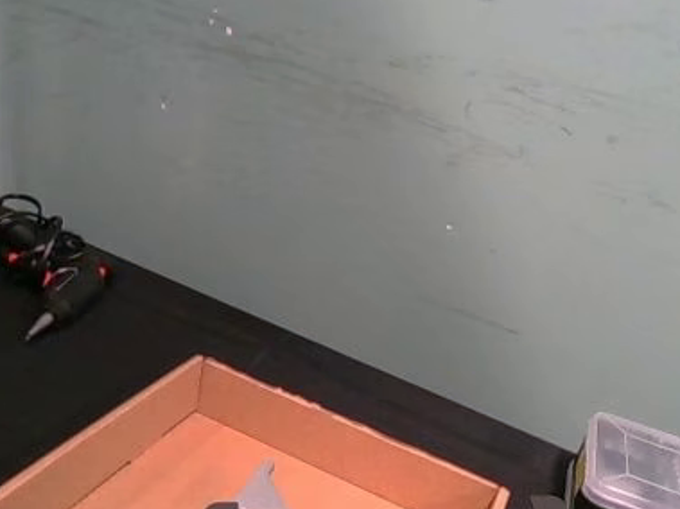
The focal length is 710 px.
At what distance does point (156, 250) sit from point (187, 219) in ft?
0.252

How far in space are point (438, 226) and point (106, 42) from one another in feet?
1.646

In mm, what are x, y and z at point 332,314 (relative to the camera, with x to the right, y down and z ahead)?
(-9, 76, 881)

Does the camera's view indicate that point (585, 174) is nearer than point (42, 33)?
Yes

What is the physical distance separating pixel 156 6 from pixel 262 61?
16.5cm

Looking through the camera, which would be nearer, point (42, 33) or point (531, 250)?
point (531, 250)

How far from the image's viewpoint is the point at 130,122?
0.945 metres

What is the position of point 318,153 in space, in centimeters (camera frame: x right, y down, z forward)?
(-2.5, -11.7, 83.1)

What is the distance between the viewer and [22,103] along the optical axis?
1.025 metres

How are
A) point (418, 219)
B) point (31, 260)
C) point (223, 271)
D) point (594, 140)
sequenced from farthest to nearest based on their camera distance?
point (223, 271) > point (418, 219) > point (594, 140) > point (31, 260)

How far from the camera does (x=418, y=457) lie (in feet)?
1.292

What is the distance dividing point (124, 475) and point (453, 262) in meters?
0.492

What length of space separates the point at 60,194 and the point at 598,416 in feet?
2.779

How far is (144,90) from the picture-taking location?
922 mm

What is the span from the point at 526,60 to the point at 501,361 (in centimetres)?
32.5

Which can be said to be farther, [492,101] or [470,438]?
[492,101]

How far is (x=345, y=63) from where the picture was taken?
78.8 cm

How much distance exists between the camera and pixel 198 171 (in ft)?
3.005

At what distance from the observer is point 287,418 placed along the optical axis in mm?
421

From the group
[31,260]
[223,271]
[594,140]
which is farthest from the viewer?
[223,271]

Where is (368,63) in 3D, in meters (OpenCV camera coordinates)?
(0.031, -0.207, 0.776)

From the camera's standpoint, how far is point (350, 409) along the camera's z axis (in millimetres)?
488

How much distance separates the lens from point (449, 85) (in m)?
0.742
